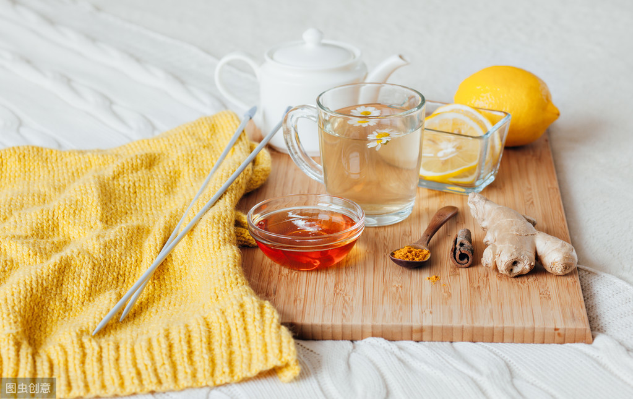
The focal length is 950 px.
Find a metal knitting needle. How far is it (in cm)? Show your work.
Location: (187, 227)
Opposite edges: (92, 333), (290, 107)
Size in pixels = √((290 - 92)² + (333 - 107)²) = 300 px
Real size ≈ 21.8 cm
Distance from the camera = focal length · real size / size in pixels = 950 · 21.8 / 300 = 69.0 cm
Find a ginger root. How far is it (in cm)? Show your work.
Location: (518, 240)
Opposite edges: (468, 205), (570, 271)
Size in pixels = √((570 - 468)² + (271 - 205)²) = 121 px
Real size ≈ 8.9 cm
Distance from the camera = focal length · real size / size in pixels = 950 · 8.9 / 121 = 69.9 cm
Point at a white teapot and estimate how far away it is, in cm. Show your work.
Location: (302, 80)
Opposite edges: (229, 101), (401, 55)
Size in pixels = √((401 - 229)² + (101 - 55)²) = 178 px
Real size ≈ 16.4 cm
Distance from the camera = focal length · real size / size in pixels = 950 · 16.4 / 178 = 87.5 cm
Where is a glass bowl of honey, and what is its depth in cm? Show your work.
Location: (305, 229)
Opposite edges: (249, 231), (364, 228)
Size in pixels = √((364 - 249)² + (231 - 228)²) = 115 px
Real size ≈ 8.7 cm
Distance from the camera = focal length · real size / size in pixels = 950 · 8.7 / 115 = 71.9 cm
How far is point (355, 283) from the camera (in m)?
0.691
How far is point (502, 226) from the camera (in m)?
0.708
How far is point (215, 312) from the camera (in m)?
0.636
